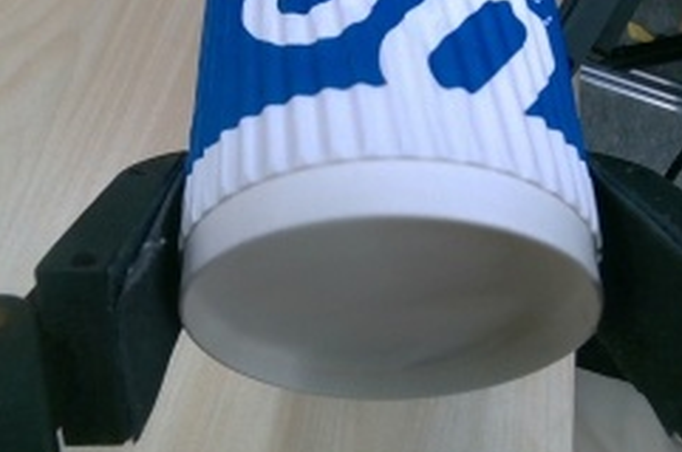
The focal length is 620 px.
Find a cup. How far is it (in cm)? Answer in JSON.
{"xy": [389, 29], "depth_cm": 7.5}
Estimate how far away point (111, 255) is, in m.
0.07
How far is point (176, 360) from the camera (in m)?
0.21
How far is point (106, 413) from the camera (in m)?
0.07
